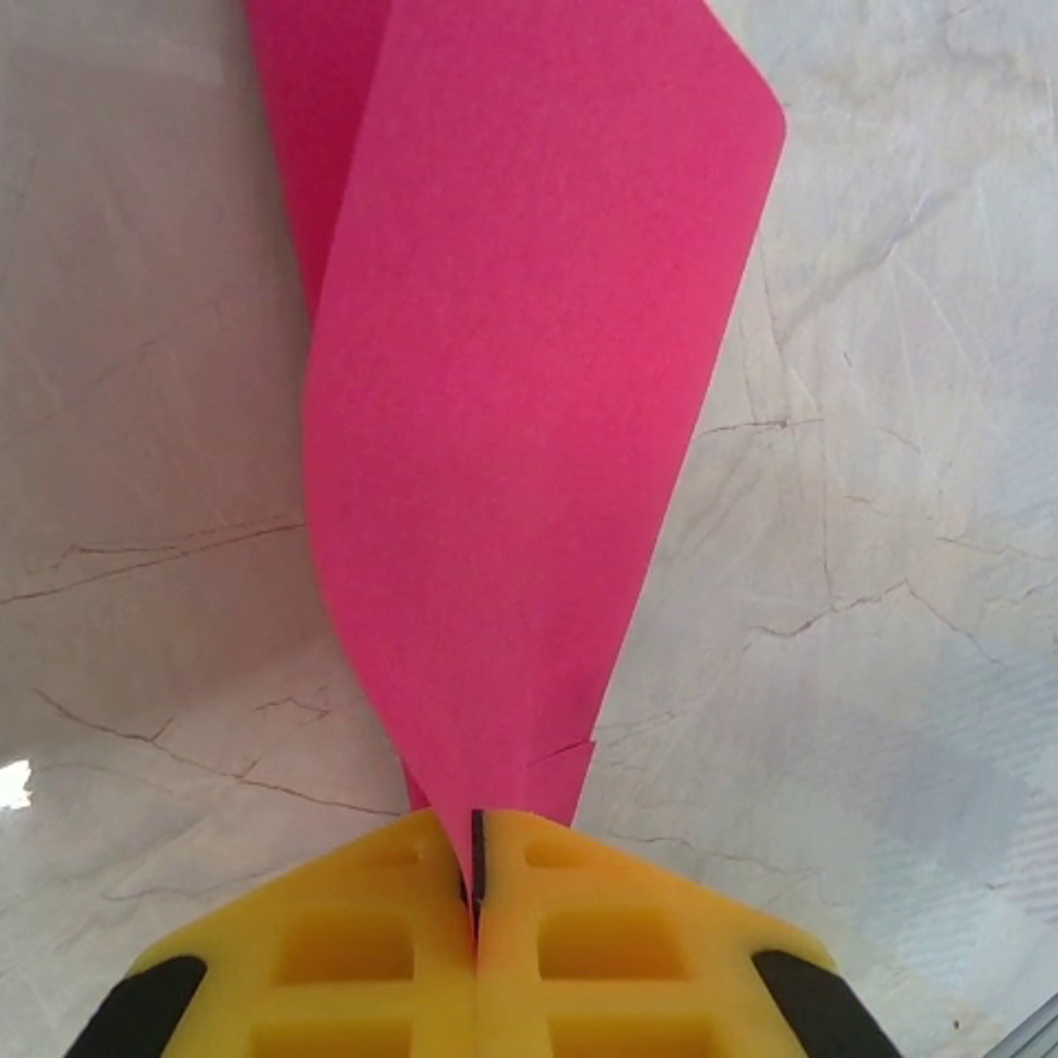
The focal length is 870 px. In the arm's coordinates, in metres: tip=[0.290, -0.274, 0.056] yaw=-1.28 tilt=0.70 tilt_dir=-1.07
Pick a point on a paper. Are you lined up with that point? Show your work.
Paper: at (527, 186)
Going straight down, the gripper lands at: (299, 718)
Gap right in the image: about 0.031 m
Gap up in the image: about 0.070 m
Image right, in the arm's axes = (cos(yaw), sin(yaw)) = (cos(-1.28), sin(-1.28)) = (0.287, -0.958)
Image up, in the arm's axes = (-sin(yaw), cos(yaw)) = (0.958, 0.287)
Move = gap right * image right + gap up * image up = 0.031 * (0.287, -0.958) + 0.070 * (0.958, 0.287) = (0.076, -0.010) m
New position = tip + move = (0.290, -0.274) + (0.076, -0.010) = (0.366, -0.284) m
Length of the move = sqrt(0.076^2 + (-0.010)^2) = 0.077 m
Lined up (within 0.02 m)? 0.077 >= 0.02, so no
